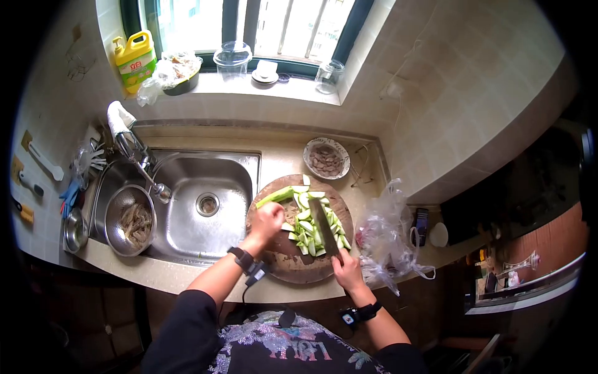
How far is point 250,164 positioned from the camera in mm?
699

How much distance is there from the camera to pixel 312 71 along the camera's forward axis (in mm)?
584

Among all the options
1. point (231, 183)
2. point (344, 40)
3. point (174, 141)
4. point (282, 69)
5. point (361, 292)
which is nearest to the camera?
point (361, 292)

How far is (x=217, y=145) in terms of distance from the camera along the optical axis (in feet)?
2.23

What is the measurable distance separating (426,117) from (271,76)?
20.77 inches

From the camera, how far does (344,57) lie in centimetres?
54.8

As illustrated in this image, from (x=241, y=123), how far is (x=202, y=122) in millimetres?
150

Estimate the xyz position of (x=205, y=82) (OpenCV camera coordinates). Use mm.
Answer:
(-335, -326, 532)

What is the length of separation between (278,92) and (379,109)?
1.123 ft

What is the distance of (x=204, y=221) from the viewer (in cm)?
73.5

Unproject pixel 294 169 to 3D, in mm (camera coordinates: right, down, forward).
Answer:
(-31, -31, 681)

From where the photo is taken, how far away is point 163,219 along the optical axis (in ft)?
2.12

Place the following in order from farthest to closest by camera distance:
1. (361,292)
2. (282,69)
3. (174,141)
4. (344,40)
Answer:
(174,141), (282,69), (344,40), (361,292)

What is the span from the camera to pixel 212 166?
0.83 meters

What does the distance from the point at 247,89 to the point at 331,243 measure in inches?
20.37

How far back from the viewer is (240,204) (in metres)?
0.80

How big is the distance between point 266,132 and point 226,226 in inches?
16.64

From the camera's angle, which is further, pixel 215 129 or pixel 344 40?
pixel 215 129

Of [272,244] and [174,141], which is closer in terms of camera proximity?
[272,244]

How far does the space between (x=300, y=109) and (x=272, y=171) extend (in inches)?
9.27

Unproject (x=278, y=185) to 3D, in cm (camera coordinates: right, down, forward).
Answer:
(-8.0, 2.3, 61.5)

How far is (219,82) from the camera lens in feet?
1.79

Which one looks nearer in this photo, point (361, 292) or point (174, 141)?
point (361, 292)
